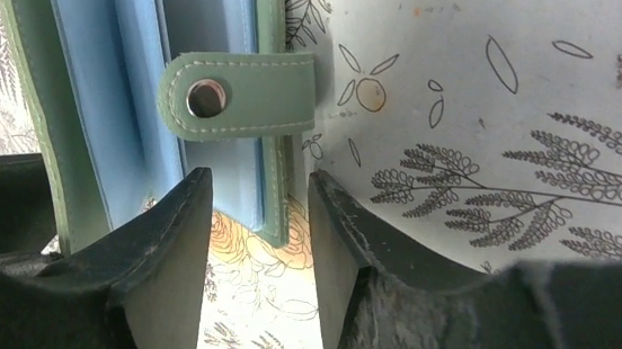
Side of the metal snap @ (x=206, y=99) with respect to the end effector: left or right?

Left.

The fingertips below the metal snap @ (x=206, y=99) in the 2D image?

Yes.

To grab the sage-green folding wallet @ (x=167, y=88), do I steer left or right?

Left.

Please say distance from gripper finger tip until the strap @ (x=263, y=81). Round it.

Approximately 4 centimeters.

